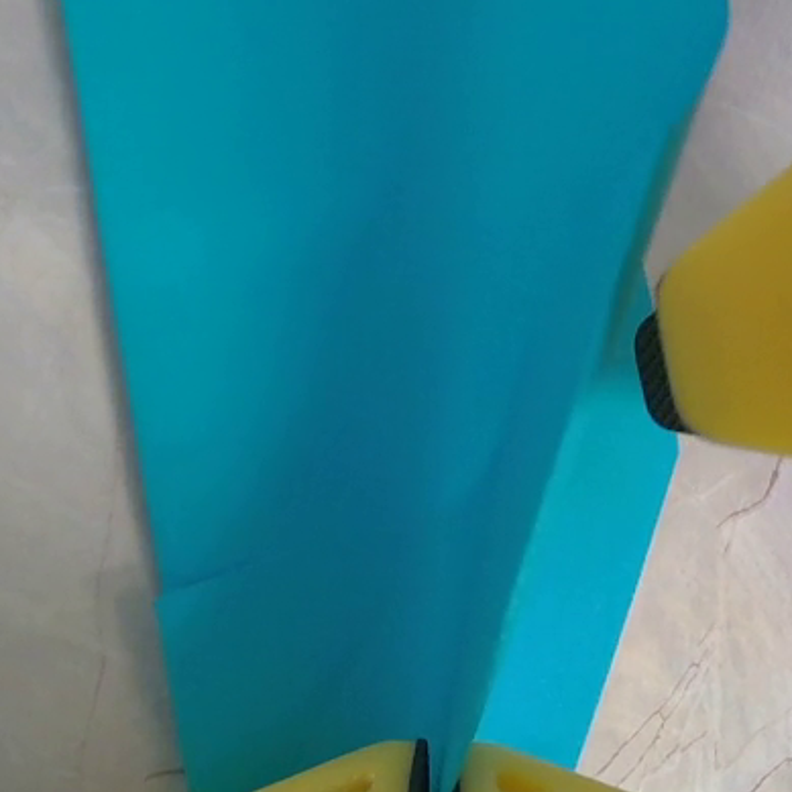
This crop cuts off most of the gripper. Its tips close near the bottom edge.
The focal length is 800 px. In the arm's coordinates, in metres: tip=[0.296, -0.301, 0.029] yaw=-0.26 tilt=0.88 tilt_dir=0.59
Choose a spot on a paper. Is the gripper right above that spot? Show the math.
Paper: pixel (381, 379)
Where the gripper would land: (380, 769)
Offset right in the picture ~ -0.002 m
Offset up in the picture ~ 0.050 m
Picture right, in the arm's axes = (cos(yaw), sin(yaw)) = (cos(-0.26), sin(-0.26)) = (0.966, -0.257)
Picture up, in the arm's axes = (-sin(yaw), cos(yaw)) = (0.257, 0.966)
Move = offset right * picture right + offset up * picture up = -0.002 * (0.966, -0.257) + 0.050 * (0.257, 0.966) = (0.011, 0.049) m
Target = tip + move = (0.296, -0.301) + (0.011, 0.049) = (0.307, -0.252) m
Distance to move = sqrt(0.011**2 + 0.049**2) = 0.050 m
Lined up (within 0.02 m)? 0.050 >= 0.02, so no
